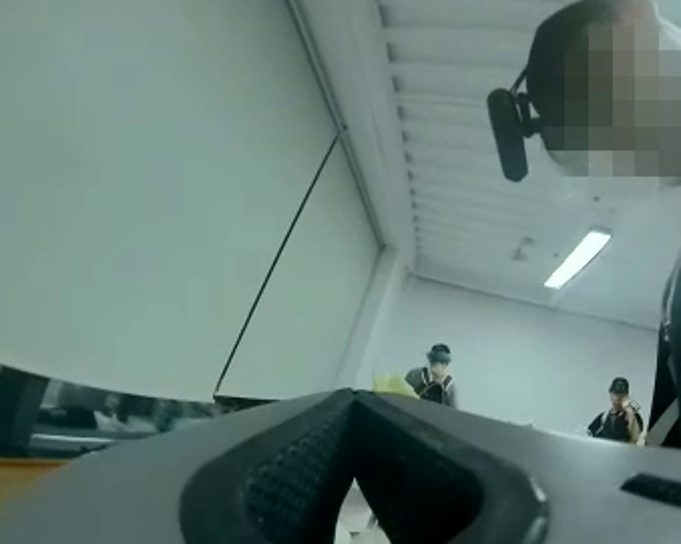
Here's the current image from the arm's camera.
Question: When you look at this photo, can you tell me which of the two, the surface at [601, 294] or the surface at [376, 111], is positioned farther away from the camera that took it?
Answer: surface at [601, 294]

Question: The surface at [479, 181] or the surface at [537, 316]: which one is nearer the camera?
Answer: surface at [479, 181]

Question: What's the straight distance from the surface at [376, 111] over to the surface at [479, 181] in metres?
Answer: 1.13

